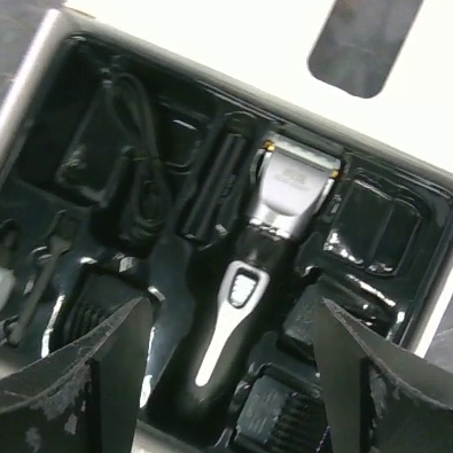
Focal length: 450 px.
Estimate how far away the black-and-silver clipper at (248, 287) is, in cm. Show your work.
Physical size ≈ 17.5 cm
Edges: (194, 420), (307, 145)
Size in the image = √((307 − 194)² + (420 − 145)²) = 297 px
Distance from the camera = focal length × physical size / size in the image = 450 × 17.5 / 297 = 26.5 cm
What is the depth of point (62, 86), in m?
0.273
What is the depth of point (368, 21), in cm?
24.6
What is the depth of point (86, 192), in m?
0.278
